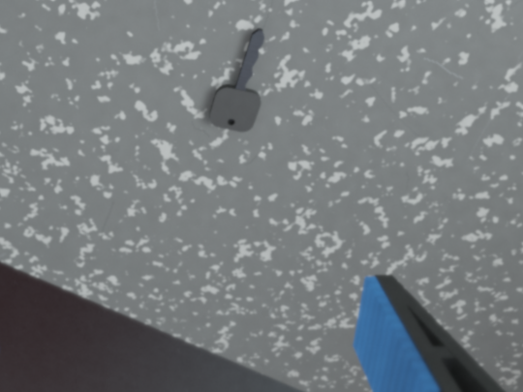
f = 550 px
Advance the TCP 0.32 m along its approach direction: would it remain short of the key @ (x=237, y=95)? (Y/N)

N.

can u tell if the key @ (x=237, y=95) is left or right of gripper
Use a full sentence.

The lateral correction needed for the key @ (x=237, y=95) is to the right.

